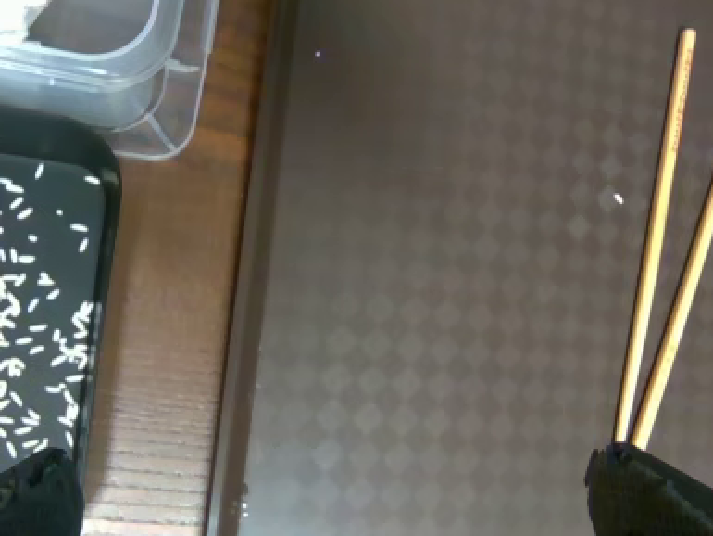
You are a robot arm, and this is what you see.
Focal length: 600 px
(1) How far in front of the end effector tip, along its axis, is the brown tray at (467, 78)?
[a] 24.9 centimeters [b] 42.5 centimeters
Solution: a
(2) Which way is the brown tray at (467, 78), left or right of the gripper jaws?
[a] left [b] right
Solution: b
